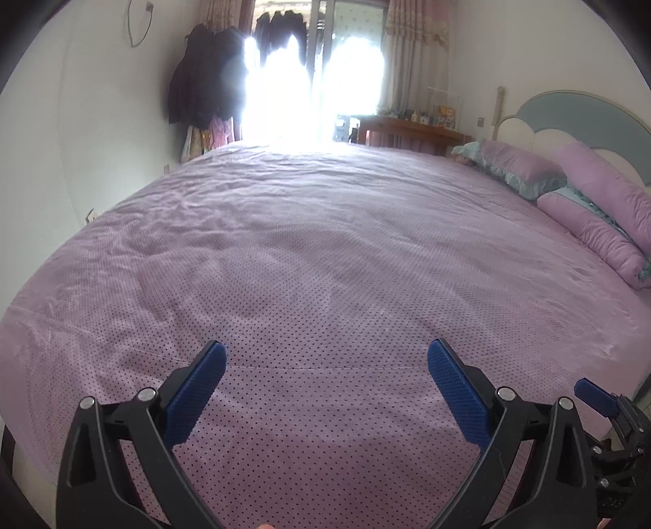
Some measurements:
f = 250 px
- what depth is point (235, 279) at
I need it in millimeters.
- Approx. 252 mm
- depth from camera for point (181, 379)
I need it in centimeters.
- Approx. 7.2 cm
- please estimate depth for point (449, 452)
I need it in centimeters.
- Approx. 12.4 cm
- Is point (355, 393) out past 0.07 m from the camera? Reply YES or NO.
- YES
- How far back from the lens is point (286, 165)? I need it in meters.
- Approx. 0.728 m
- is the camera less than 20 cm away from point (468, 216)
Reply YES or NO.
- NO
